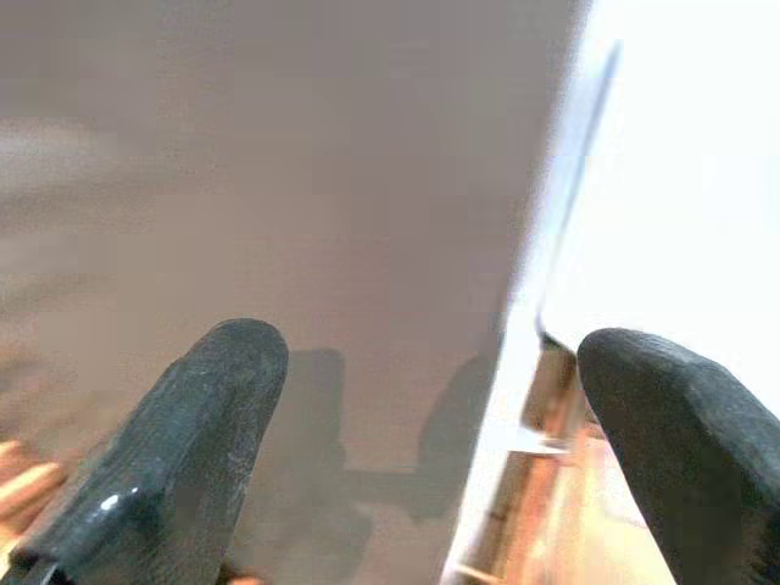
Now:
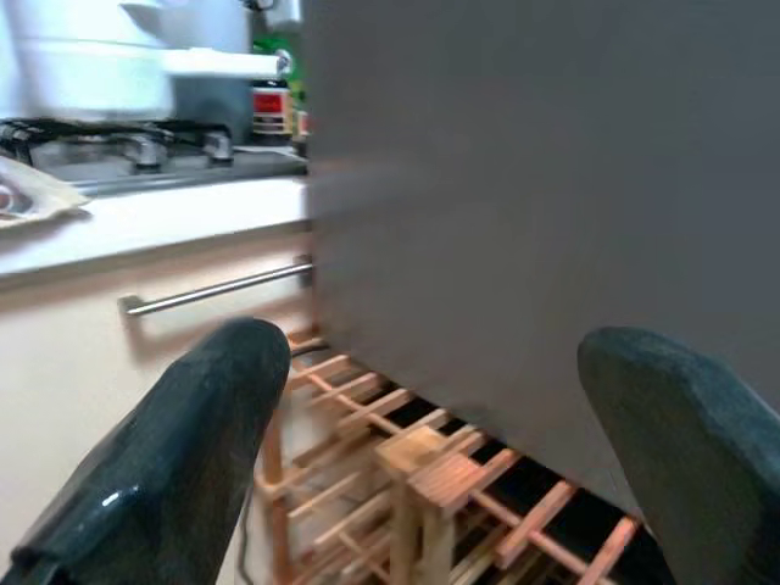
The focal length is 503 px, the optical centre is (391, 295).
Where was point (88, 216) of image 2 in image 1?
out of view
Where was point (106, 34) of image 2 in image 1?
out of view
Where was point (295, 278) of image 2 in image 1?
out of view
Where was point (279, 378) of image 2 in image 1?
on the gripper
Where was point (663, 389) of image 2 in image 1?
on the gripper
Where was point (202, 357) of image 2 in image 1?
on the gripper
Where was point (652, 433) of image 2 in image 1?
on the gripper
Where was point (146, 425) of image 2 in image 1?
on the gripper
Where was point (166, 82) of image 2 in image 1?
out of view
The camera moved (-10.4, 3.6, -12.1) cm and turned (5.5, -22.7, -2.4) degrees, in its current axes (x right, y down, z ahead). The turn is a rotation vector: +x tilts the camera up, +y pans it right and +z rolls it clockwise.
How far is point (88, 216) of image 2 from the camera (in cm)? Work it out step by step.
In image 1: out of view, so can't triangulate
Depth ≈ 39.1 cm
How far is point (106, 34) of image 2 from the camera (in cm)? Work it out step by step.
In image 1: out of view, so can't triangulate
Depth ≈ 62.5 cm
